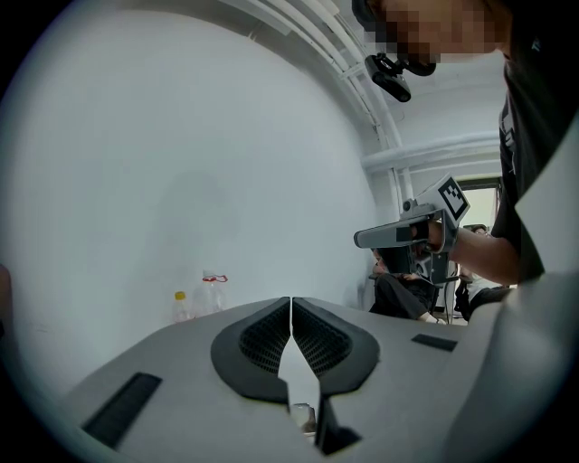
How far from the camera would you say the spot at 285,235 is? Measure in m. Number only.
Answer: 0.643
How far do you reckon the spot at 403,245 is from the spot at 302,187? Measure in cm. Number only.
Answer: 65.4
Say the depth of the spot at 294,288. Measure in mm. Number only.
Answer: 656
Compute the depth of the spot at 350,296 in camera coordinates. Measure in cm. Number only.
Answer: 102.4
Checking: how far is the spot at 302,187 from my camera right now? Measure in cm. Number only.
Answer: 74.5
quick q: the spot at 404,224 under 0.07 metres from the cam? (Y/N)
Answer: N
